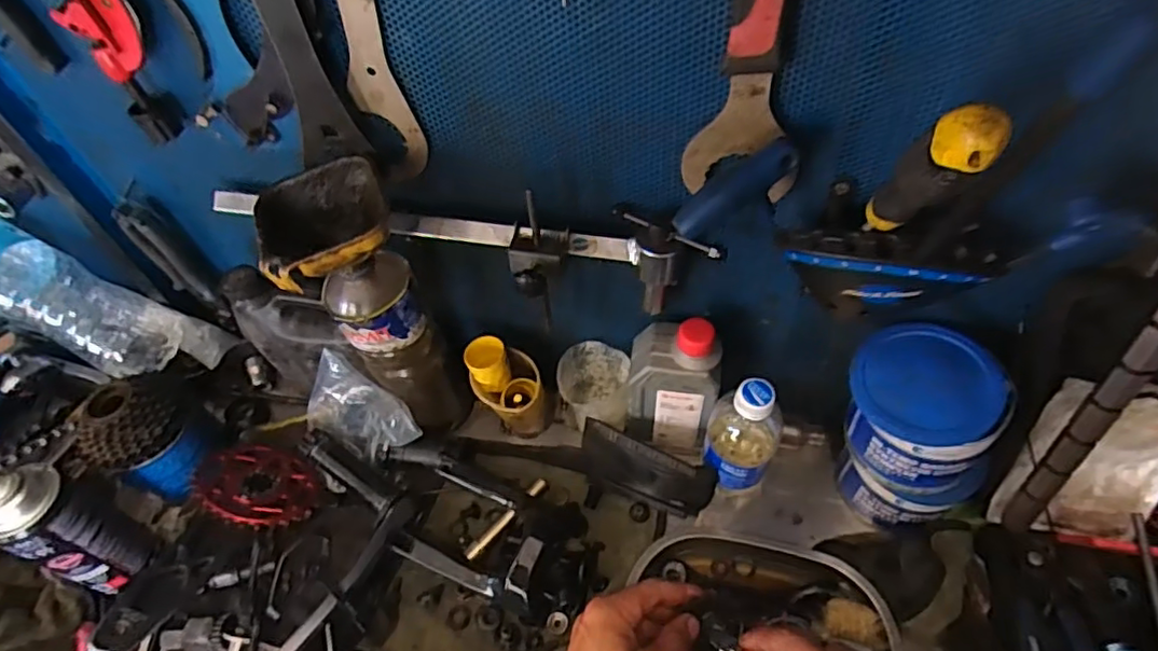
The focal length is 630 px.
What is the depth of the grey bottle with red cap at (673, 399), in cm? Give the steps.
Endpoints: (692, 317), (676, 457)
Real size ≈ 13.1 cm
Size in the image = sqrt((692 - 676)^2 + (457 - 317)^2) = 141 px
Distance from the camera = focal length * real size / size in the image = 630 * 13.1 / 141 = 58.5 cm
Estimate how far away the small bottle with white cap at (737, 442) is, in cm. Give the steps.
Endpoints: (753, 377), (734, 493)
Real size ≈ 10.5 cm
Size in the image = sqrt((753 - 734)^2 + (493 - 377)^2) = 118 px
Distance from the camera = focal length * real size / size in the image = 630 * 10.5 / 118 = 56.1 cm
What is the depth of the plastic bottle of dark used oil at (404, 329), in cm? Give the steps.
Endpoints: (362, 260), (440, 431)
Real size ≈ 17.7 cm
Size in the image = sqrt((440 - 362)^2 + (431 - 260)^2) = 188 px
Distance from the camera = focal length * real size / size in the image = 630 * 17.7 / 188 = 59.3 cm
